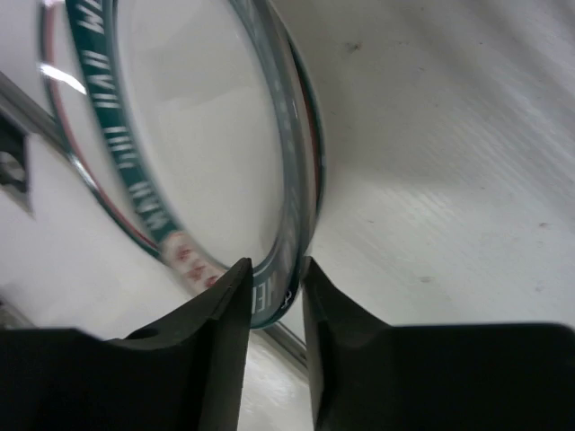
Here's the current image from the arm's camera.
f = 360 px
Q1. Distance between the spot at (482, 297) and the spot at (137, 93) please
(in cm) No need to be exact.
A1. 22 cm

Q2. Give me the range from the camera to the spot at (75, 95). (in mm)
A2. 215 mm

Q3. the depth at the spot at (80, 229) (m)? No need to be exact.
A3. 0.34 m

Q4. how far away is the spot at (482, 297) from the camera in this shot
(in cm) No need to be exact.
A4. 17 cm

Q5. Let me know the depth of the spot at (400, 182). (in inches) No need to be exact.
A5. 7 in

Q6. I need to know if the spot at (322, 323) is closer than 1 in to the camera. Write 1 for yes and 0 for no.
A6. 0

